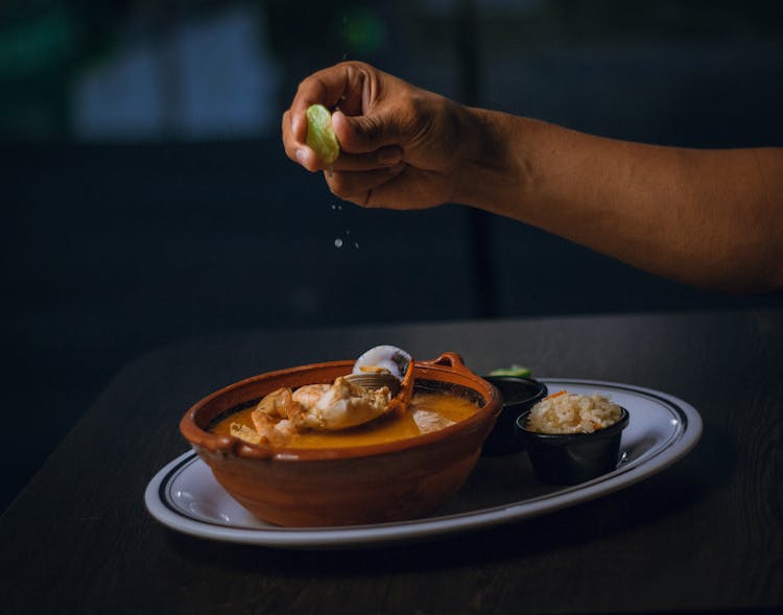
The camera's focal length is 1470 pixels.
Q: Tell me the distance from the viewpoint to the small black bowl at <572, 451>.
(1) 57.6cm (2) 89.5cm
A: 2
Q: Range to the spot at pixel <603, 438>?
(1) 132.9cm (2) 196.2cm (3) 289.7cm (4) 90.0cm
A: 4
Q: please estimate depth for the white oval plate
(1) 89.1cm (2) 136.2cm
A: 1
